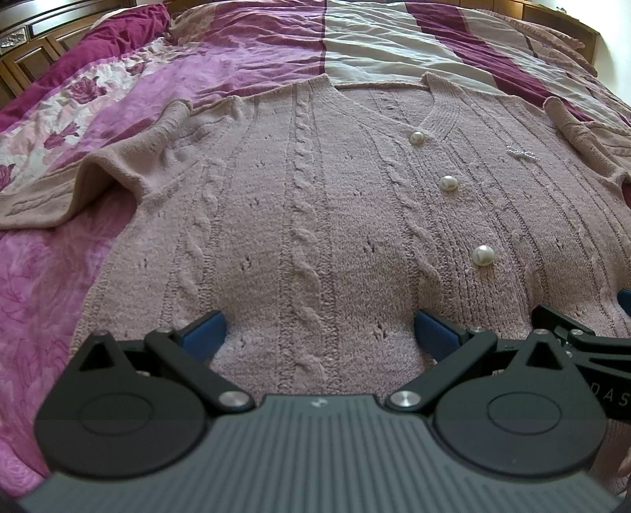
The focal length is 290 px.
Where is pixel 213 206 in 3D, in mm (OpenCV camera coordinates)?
(-76, -25, 199)

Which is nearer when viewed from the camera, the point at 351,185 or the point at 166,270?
the point at 166,270

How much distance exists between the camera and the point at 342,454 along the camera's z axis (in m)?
0.043

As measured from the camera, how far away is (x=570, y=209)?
0.572ft

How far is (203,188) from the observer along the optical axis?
0.216 meters

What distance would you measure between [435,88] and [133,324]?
1.333 feet

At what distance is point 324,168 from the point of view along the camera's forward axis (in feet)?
0.725

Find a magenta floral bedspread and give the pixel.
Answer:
(47, 130)

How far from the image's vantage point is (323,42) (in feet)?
1.694

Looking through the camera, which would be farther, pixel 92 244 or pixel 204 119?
pixel 204 119

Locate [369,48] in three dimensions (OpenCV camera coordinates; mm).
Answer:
(93, -362, 458)

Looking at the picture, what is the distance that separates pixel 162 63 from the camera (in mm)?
601

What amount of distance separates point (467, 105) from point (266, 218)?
288 mm

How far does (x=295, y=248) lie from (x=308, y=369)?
7.0cm

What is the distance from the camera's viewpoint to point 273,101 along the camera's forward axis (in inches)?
12.86

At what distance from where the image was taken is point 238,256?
16.9cm

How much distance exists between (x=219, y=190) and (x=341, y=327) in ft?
0.462

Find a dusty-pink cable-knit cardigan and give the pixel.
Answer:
(315, 221)

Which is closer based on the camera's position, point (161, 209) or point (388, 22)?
point (161, 209)
